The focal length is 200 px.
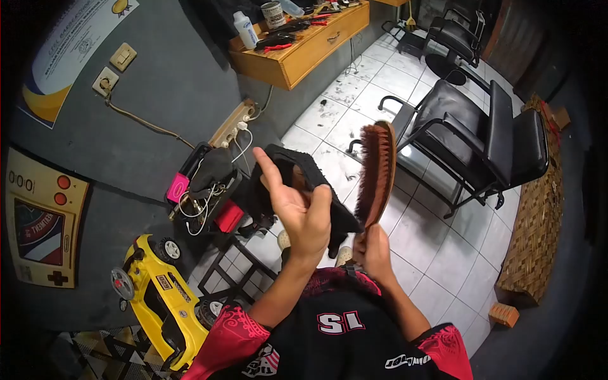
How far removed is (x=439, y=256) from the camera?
1.056 meters

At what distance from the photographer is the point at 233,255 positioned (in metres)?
1.391

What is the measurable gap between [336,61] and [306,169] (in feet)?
5.448

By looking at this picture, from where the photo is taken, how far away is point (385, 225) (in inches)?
46.59

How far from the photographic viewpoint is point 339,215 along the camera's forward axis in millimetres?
242

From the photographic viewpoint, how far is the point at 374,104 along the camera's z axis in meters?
1.433

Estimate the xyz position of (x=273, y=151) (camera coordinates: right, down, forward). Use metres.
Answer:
(-0.033, -0.054, 0.239)

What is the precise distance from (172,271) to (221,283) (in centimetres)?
73.5

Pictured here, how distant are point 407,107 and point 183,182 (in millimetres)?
1462

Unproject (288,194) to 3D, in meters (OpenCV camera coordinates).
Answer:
(-0.014, 0.000, 0.222)

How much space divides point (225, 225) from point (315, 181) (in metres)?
0.969

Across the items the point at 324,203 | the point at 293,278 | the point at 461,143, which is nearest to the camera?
the point at 324,203

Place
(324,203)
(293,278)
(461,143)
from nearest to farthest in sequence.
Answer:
(324,203), (293,278), (461,143)

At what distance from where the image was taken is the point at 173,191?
29.94 inches

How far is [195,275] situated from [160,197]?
2.975ft

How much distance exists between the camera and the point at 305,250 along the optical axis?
213mm

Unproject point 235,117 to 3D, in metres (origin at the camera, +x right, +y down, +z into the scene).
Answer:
(-0.328, -0.393, 0.891)

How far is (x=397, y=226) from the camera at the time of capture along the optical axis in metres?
1.172

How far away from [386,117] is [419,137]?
28.10 inches

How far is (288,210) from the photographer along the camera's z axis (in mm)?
213

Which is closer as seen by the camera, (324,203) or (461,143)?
(324,203)
